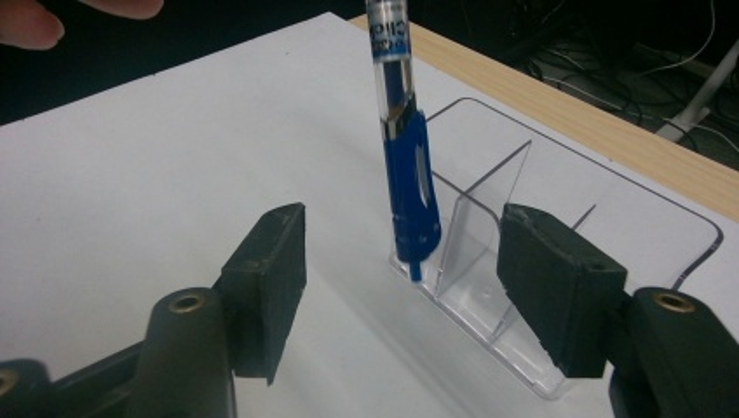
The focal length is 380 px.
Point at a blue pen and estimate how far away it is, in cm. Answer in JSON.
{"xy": [417, 227], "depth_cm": 12.1}
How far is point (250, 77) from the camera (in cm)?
41.5
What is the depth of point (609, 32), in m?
1.443
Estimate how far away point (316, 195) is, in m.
0.299
